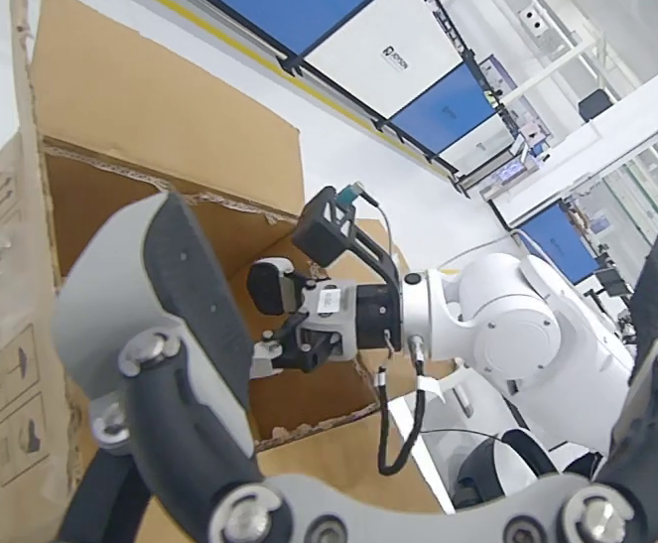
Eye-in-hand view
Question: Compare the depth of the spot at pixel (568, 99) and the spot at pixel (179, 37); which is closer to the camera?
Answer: spot at pixel (179, 37)

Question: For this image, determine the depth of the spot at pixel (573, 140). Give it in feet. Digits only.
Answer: 22.2

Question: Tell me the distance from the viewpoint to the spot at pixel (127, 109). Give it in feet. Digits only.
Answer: 1.3

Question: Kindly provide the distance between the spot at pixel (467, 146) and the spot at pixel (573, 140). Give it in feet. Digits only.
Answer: 7.5

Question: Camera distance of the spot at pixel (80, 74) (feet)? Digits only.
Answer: 1.2

